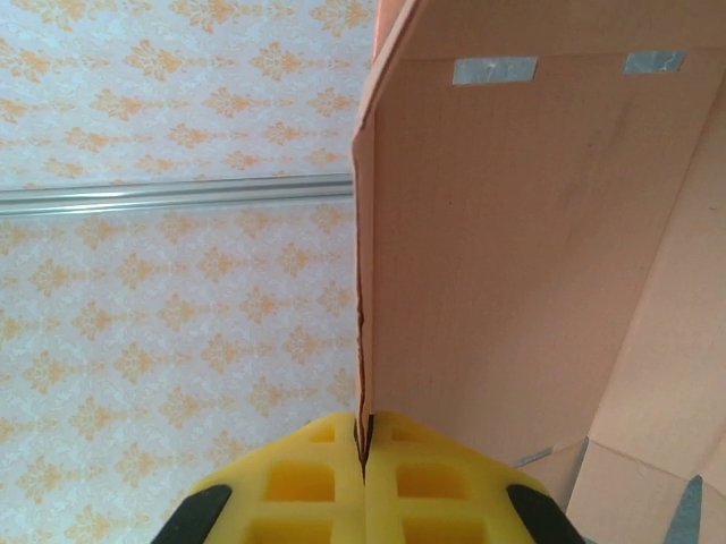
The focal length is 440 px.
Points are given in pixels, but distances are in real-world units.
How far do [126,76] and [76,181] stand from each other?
11.08 inches

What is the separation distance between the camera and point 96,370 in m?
0.65

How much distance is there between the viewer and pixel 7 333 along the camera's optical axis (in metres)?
0.64

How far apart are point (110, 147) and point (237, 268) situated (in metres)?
0.24

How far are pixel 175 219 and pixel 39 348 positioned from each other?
27.0cm

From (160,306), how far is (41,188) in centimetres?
25.5

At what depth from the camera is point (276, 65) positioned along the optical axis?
478 millimetres

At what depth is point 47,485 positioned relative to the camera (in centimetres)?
60.2

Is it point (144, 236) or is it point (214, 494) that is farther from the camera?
point (144, 236)

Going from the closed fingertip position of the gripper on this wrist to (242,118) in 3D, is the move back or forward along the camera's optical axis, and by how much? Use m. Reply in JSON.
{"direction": "forward", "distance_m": 0.474}

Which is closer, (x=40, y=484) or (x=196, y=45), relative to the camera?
(x=196, y=45)

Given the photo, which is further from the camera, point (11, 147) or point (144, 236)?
point (144, 236)

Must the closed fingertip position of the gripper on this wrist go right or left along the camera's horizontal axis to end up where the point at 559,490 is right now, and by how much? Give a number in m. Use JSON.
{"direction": "right", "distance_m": 0.078}

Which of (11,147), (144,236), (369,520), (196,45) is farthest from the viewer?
(144,236)

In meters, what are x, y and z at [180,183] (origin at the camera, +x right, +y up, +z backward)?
(-0.299, 0.137, -0.707)

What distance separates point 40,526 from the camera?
0.59 meters

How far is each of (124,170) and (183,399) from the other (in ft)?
1.15

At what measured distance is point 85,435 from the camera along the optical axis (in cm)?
62.2

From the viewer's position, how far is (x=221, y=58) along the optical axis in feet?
1.51

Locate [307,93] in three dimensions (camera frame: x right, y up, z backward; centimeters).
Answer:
(-7.2, 21.1, -53.2)

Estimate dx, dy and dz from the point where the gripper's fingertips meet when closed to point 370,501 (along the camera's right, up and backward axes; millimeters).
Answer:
(0, 4, 34)

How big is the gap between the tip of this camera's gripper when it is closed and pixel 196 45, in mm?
463

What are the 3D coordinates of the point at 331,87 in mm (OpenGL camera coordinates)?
(-43, 215, -526)

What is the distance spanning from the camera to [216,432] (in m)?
0.65

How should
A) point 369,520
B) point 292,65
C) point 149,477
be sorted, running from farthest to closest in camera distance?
point 149,477 → point 292,65 → point 369,520

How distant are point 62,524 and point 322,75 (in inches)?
26.61

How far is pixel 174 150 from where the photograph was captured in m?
0.62
